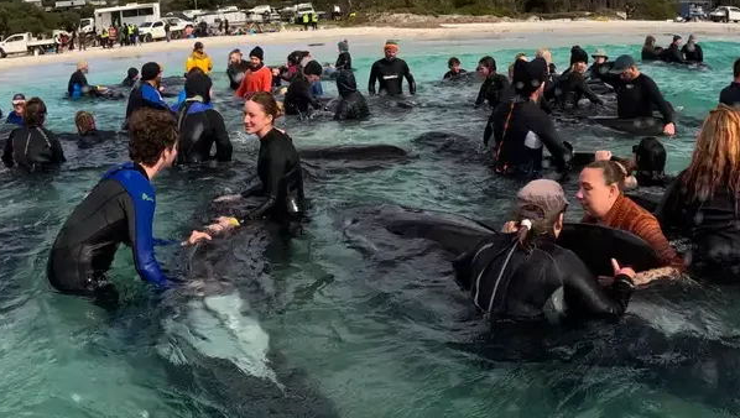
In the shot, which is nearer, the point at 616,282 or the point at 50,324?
the point at 616,282

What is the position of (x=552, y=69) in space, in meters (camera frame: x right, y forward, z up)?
(3.80, 15.09, 2.91)

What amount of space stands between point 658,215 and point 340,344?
2.71 metres

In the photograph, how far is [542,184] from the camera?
432 cm

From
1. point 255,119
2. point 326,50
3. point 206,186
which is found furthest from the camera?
point 326,50

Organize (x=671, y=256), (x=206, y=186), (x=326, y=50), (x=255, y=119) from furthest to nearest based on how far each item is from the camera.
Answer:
(x=326, y=50), (x=206, y=186), (x=255, y=119), (x=671, y=256)

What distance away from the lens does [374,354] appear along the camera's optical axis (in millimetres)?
5219

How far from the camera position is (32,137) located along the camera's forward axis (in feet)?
34.7

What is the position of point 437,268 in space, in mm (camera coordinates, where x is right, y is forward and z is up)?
(587, 6349, -523)

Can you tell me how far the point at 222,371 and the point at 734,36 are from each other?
44085 mm

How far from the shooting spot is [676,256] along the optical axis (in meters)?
5.42

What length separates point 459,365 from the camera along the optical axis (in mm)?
4906

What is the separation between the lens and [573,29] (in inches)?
1782

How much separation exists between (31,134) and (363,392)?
8033 millimetres

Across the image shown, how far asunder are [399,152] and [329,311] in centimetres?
566

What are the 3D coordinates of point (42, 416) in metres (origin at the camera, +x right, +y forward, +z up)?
(-2.10, 4.59, -1.33)

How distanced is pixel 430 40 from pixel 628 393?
3838 cm

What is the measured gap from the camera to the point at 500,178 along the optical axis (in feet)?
31.4

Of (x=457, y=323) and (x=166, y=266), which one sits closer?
(x=457, y=323)

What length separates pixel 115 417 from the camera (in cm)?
459

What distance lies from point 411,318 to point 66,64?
115ft

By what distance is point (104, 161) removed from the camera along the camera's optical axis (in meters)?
11.8

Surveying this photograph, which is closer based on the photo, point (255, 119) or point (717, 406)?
point (717, 406)
